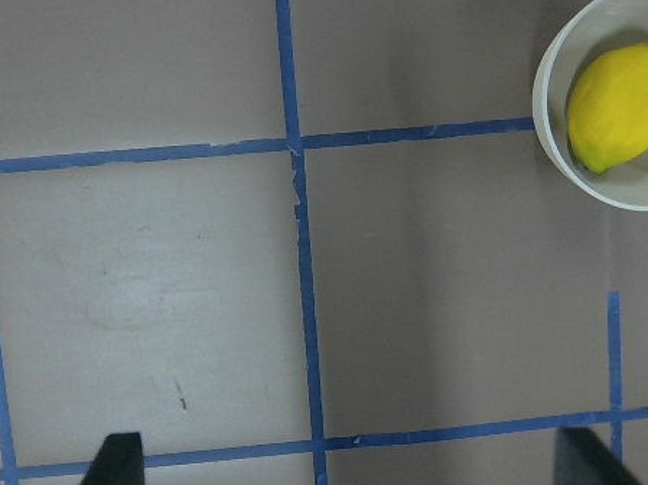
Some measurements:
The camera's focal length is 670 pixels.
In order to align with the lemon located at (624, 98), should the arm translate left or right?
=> right
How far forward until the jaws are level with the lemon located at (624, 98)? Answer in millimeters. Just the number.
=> 299
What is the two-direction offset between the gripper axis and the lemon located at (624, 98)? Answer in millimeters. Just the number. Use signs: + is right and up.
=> 206, 94
